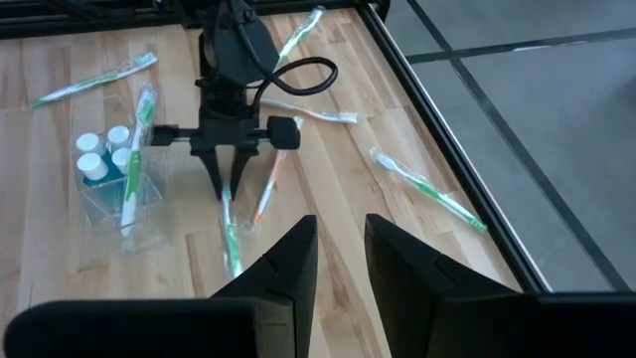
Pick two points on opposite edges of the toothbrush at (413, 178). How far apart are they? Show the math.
Real span ≈ 19.9 cm
Edges: (370, 150), (486, 227)
Span in the image = sqrt((486 - 370)^2 + (227 - 150)^2) = 139 px
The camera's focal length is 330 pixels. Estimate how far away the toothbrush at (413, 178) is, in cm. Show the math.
Distance from the camera = focal length * real span / span in the image = 330 * 19.9 / 139 = 47.2 cm
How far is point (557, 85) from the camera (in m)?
1.97
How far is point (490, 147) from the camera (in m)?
1.66
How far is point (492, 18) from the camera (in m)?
2.23
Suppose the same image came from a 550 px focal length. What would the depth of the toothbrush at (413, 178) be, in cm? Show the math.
Distance from the camera = focal length * real span / span in the image = 550 * 19.9 / 139 = 78.7 cm
